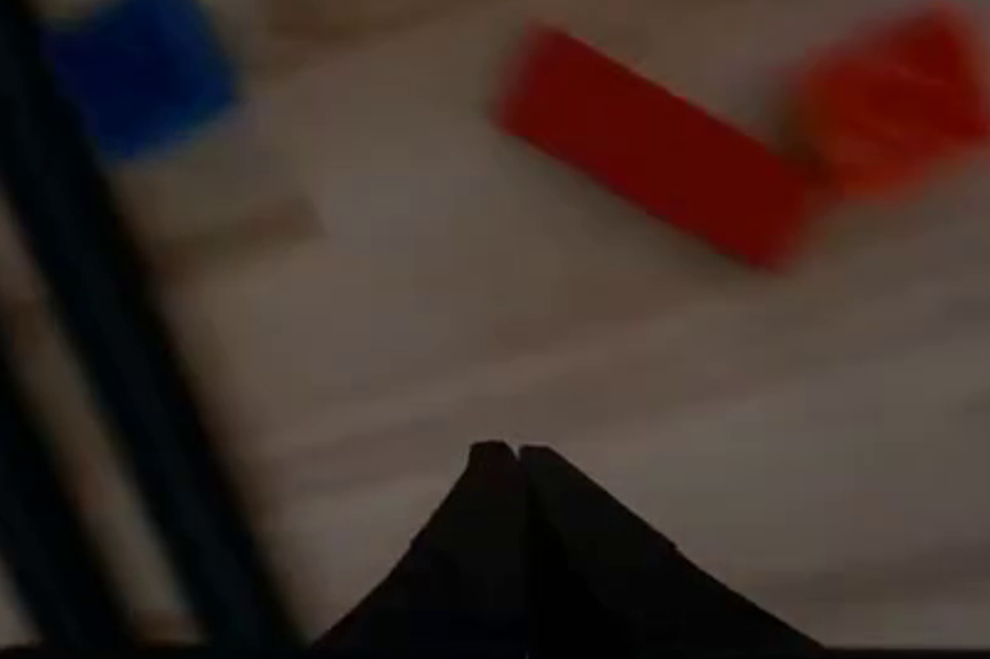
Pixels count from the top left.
[request] If the arm is centered on the small red block at (583, 107) and needs to be centered on the small blue block at (139, 60), does it move right or left in the camera view?
[reply] Left
[request] Someone faces the lens and wants the small red block at (583, 107). Starting from the small blue block at (139, 60), which way should they reach, their right or left?
[reply] Left
